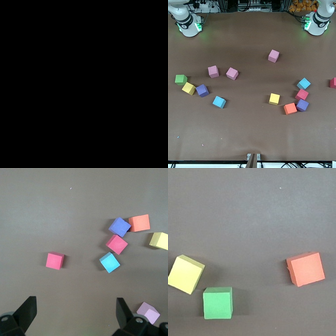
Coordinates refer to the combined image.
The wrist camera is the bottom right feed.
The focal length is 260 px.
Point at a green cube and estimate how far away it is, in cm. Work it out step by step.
Pixel: (217, 302)
Edges: (203, 303), (232, 303)
Apparent size = 232 - 203 = 29 px
Actual size ≈ 6.4 cm
Depth = focal length · actual size / apparent size = 260 · 6.4 / 29 = 57.4 cm
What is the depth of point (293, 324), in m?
0.635
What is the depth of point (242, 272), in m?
0.612
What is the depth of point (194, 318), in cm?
63.4
